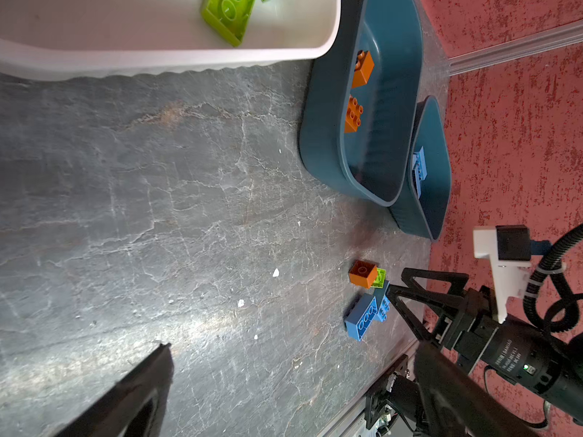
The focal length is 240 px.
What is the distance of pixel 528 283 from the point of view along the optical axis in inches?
9.39

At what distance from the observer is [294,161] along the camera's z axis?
27.2 centimetres

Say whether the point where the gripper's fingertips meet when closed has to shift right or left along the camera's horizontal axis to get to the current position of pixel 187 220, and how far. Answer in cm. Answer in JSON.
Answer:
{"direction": "left", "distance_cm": 8.2}

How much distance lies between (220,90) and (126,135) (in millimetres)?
81

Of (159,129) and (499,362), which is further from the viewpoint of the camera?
(499,362)

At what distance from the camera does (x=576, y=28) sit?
1.798 feet

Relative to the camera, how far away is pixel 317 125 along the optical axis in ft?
0.794

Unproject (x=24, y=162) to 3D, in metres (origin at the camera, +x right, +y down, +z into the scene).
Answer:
(-0.139, -0.027, 0.129)

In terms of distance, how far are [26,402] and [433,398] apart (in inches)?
8.11

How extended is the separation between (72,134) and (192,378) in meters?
0.188

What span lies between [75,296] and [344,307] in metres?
0.324

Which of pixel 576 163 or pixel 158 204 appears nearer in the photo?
pixel 158 204

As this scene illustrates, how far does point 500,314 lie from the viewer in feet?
0.818

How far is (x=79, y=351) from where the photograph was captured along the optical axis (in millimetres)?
152

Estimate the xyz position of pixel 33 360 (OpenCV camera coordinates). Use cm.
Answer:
(-14.3, 7.4, 13.8)

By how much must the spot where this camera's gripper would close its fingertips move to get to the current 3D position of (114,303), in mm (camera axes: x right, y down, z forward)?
(-116, 2, 69)

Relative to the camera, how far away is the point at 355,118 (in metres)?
0.310

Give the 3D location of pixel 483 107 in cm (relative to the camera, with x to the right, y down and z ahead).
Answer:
(53.9, -29.2, 68.3)

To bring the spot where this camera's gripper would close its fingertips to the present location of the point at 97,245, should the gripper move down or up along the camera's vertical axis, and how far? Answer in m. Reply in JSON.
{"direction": "up", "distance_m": 0.035}

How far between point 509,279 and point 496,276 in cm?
1.1

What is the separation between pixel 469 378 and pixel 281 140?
9.00 inches

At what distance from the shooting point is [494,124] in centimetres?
66.8

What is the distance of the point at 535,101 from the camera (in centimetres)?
61.2

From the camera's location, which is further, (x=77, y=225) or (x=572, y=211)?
(x=572, y=211)

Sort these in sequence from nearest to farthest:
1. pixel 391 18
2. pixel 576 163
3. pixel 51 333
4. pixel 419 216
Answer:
pixel 51 333 < pixel 391 18 < pixel 419 216 < pixel 576 163

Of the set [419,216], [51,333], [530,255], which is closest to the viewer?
[51,333]

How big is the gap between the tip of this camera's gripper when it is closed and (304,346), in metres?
0.243
